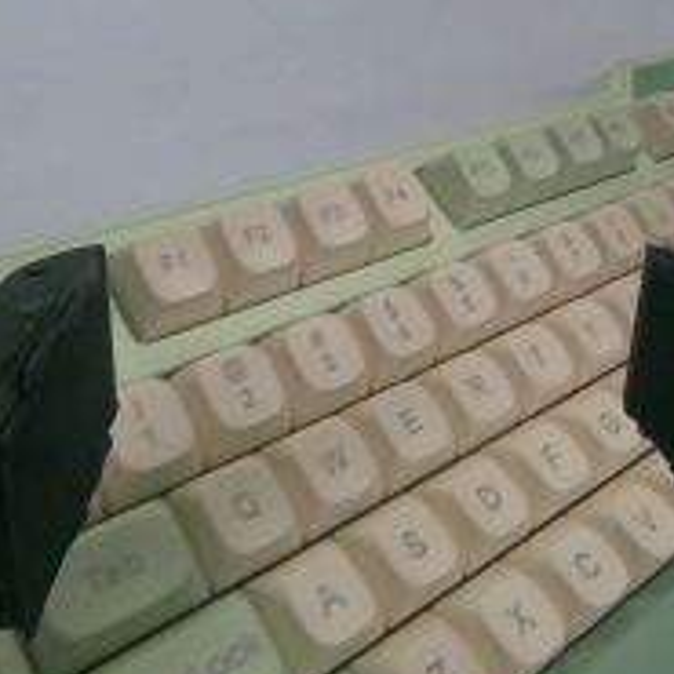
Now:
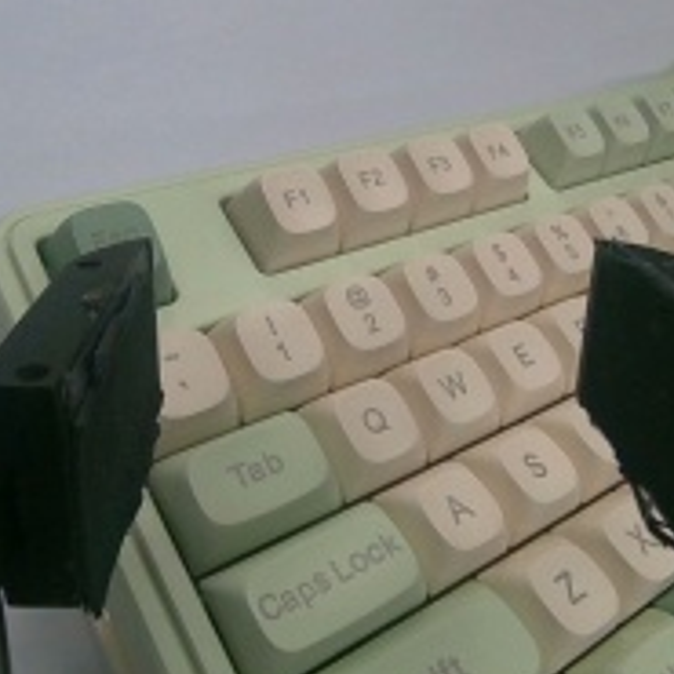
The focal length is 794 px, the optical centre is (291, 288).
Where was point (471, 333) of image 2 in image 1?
[357, 398]
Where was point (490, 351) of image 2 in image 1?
[374, 418]
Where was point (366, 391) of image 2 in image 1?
[240, 472]
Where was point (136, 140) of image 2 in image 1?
[30, 178]
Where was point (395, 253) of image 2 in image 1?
[285, 310]
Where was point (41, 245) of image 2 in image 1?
out of view
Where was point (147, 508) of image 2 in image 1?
out of view
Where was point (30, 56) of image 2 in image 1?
out of view
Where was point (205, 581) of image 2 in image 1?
out of view
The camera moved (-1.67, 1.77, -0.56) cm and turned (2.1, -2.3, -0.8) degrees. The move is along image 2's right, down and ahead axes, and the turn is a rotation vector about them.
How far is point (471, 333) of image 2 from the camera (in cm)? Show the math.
Same point in image 1: (357, 398)
Lens distortion: small
Without the rotation = (357, 398) rotated by (-2.1, 2.3, 0.8) degrees = (388, 429)
Disparity in y = 429 - 333 = 96 px
Pixels from centre = 429 - 288 = 141 px
Depth = (focal length * move down - pixels from centre * move ahead) / disparity = (794 * 1.77 - 141 * (-0.56)) / 96 = (1405.38 - (-78.96)) / 96 = 1484.34 / 96 = 15.5 cm
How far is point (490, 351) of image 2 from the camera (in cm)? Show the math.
Same point in image 1: (374, 418)
Lens distortion: small
Without the rotation = (374, 418) rotated by (-2.1, 2.3, 0.8) degrees = (405, 450)
Disparity in y = 450 - 351 = 99 px
Pixels from centre = 450 - 288 = 162 px
Depth = (focal length * move down - pixels from centre * move ahead) / disparity = (794 * 1.77 - 162 * (-0.56)) / 99 = (1405.38 - (-90.72)) / 99 = 1496.1 / 99 = 15.1 cm
